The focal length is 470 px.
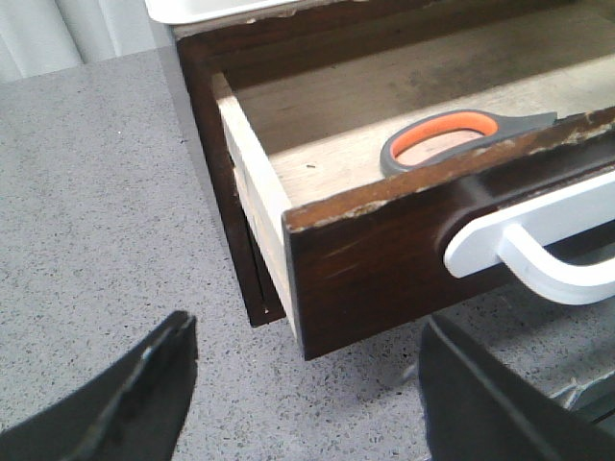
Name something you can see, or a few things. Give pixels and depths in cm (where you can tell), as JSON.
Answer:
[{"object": "white handle", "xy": [538, 246]}, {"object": "dark brown cabinet", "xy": [217, 174], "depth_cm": 22.9}, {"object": "drawer", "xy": [375, 259], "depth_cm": 15.5}, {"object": "grey speckled counter", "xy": [86, 191], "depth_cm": 45.2}]

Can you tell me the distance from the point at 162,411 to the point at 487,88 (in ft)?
0.971

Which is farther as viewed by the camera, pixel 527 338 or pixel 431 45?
pixel 431 45

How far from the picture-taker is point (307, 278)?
0.149 m

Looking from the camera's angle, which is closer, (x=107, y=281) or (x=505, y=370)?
(x=505, y=370)

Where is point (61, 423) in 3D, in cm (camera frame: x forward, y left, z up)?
(6.8, 3.5, -3.0)

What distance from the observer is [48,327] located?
1.129 ft

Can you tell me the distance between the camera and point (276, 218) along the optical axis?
151mm

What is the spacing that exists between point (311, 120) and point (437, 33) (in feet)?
0.442

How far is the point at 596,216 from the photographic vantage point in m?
0.180

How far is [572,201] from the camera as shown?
16.7 cm

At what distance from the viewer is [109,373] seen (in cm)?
8.3

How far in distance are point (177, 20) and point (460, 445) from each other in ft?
0.573

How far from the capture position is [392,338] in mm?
316

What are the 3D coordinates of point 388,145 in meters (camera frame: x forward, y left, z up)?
(0.267, -0.045, 0.037)

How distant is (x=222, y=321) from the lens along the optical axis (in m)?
0.336

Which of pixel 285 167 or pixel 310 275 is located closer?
pixel 310 275

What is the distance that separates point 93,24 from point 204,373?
0.518 metres
